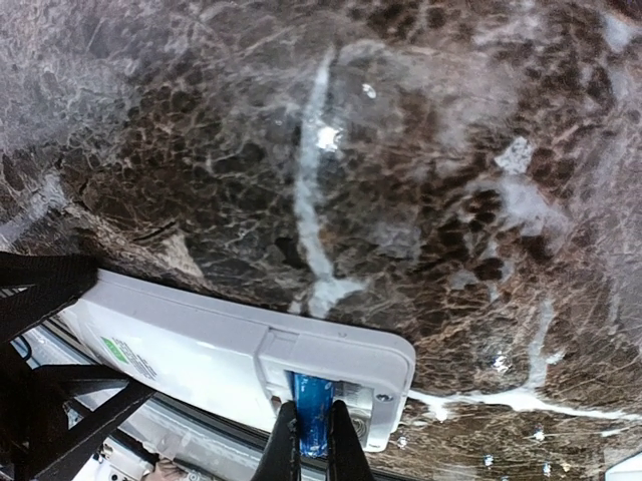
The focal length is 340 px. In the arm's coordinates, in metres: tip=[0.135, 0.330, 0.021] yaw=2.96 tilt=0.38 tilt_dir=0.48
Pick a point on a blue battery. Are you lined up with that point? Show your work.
Blue battery: at (314, 405)
Where the gripper would land: (312, 415)
Offset right in the image: about 0.002 m
Offset up in the image: about 0.017 m
Image right, in the arm's axes = (cos(yaw), sin(yaw)) = (cos(2.96), sin(2.96)) = (-0.984, 0.181)
Image up, in the arm's axes = (-sin(yaw), cos(yaw)) = (-0.181, -0.984)
Move = offset right * image right + offset up * image up = 0.002 * (-0.984, 0.181) + 0.017 * (-0.181, -0.984) = (-0.005, -0.016) m
Target = tip + move = (0.135, 0.330) + (-0.005, -0.016) = (0.130, 0.314) m
Length of the move = sqrt((-0.005)^2 + (-0.016)^2) = 0.017 m
Lined up (within 0.02 m)? 0.017 < 0.02, so yes
